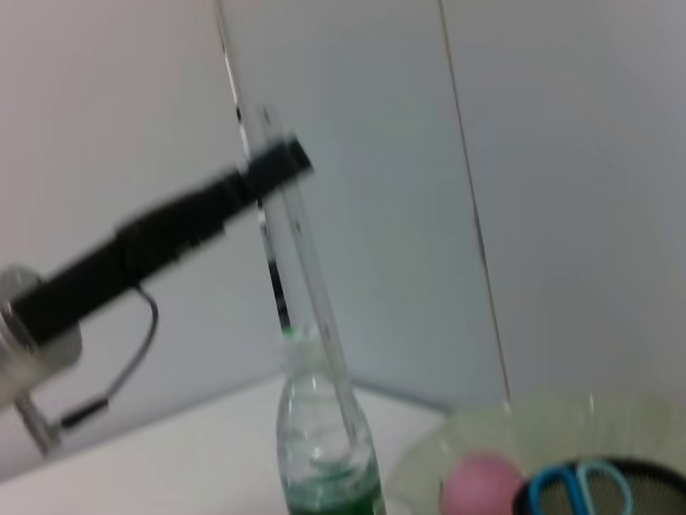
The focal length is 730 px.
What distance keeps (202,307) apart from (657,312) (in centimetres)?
57.6

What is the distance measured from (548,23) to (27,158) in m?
0.574

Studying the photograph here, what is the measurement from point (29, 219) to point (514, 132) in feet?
1.777

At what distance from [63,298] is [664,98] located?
15.13 inches

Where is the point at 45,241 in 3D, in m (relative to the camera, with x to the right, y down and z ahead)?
(-0.333, -0.018, 0.830)

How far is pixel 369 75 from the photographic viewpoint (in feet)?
2.328

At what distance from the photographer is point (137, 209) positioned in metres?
0.880

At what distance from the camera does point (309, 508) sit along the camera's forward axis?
0.426 m

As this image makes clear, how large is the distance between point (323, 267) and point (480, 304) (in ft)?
0.867

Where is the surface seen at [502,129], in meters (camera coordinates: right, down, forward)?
(0.128, -0.103, 0.590)

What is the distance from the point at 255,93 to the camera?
89.9cm

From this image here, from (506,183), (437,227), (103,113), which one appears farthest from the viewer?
(103,113)

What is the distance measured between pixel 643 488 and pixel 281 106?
617 mm

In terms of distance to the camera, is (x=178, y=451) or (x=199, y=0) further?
(x=199, y=0)

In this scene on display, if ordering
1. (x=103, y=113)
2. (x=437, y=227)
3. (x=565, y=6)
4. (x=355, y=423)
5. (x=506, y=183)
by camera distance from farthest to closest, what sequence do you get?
(x=103, y=113), (x=437, y=227), (x=506, y=183), (x=565, y=6), (x=355, y=423)

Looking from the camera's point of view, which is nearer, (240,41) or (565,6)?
(565,6)

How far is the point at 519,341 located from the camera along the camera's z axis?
0.643 m

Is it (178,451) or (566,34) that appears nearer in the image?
(566,34)

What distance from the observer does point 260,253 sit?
38.20 inches

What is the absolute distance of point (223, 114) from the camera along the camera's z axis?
0.929 m

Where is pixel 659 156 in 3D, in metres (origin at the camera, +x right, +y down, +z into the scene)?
(0.209, -0.066, 0.486)

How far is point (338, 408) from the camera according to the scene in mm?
428

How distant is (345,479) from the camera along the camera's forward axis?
1.391 ft
